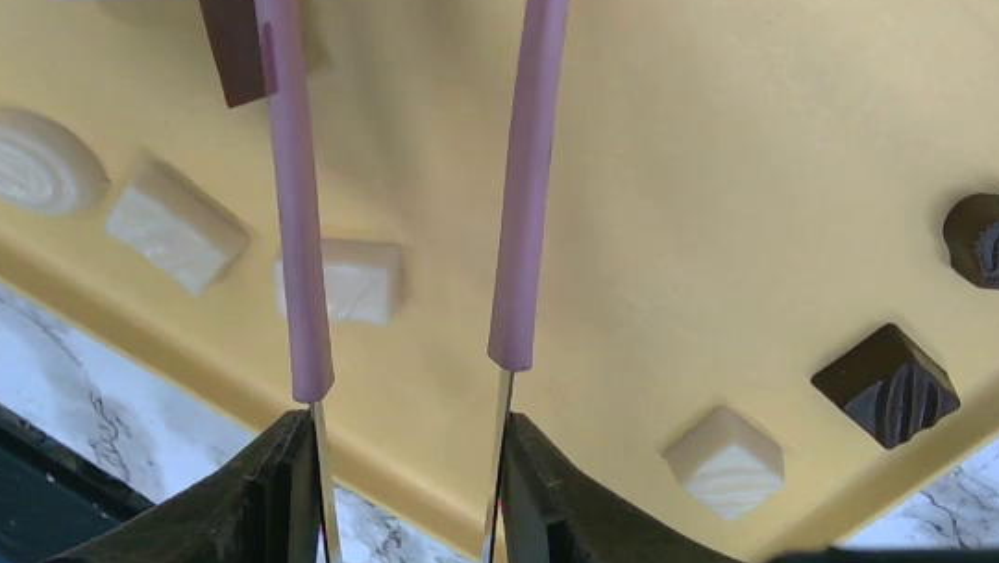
how far and which way, in camera directions (left/right, up/down, forward/back), is the block near (724, 462) from the yellow tray near (794, 69)? I need it in inches.
0.0 inches left; 4.0 inches down; 1.6 inches forward
Does the block near (724, 462) measure narrower than 0.5 inches?
No
